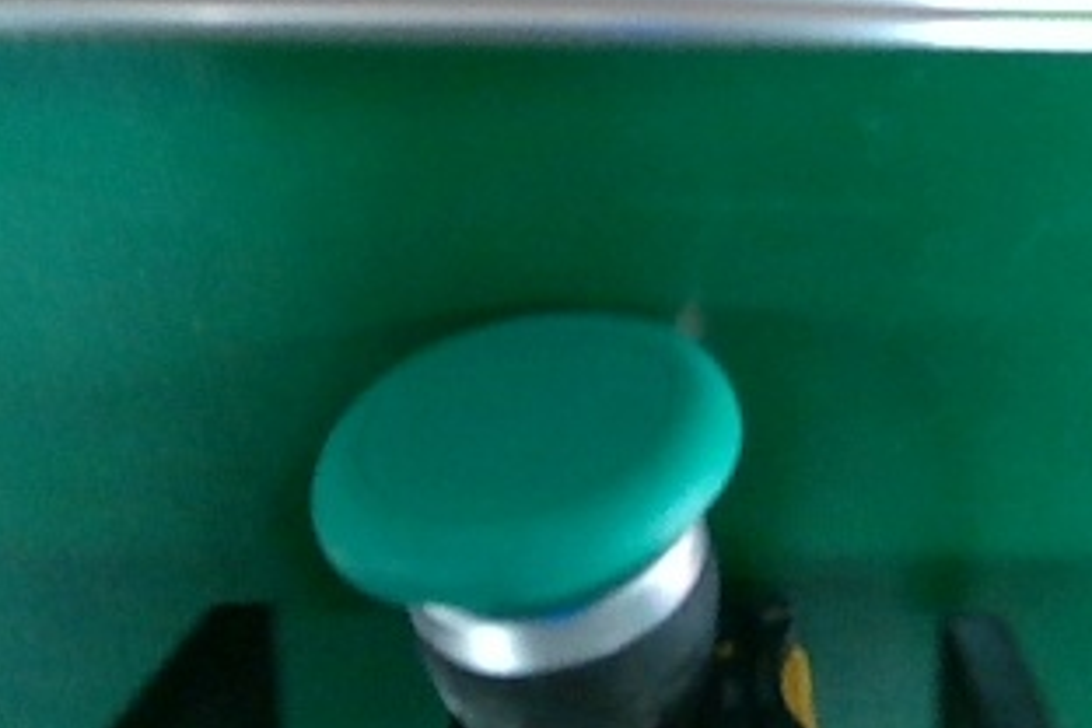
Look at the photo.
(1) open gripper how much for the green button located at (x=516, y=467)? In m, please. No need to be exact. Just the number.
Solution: 0.04
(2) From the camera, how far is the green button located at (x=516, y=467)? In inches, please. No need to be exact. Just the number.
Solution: 5
